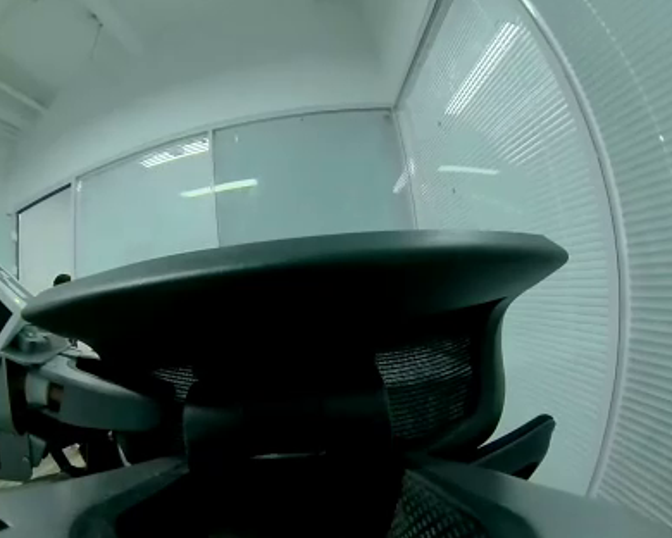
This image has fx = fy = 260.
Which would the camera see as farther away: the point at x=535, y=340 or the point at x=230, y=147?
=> The point at x=230, y=147.
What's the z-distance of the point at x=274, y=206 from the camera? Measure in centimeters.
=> About 168 cm.
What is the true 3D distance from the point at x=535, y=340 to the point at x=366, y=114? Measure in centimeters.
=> About 176 cm.
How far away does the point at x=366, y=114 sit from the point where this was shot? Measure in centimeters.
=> About 184 cm.
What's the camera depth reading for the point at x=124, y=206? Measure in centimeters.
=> About 160 cm.
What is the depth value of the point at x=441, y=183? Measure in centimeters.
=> About 136 cm.
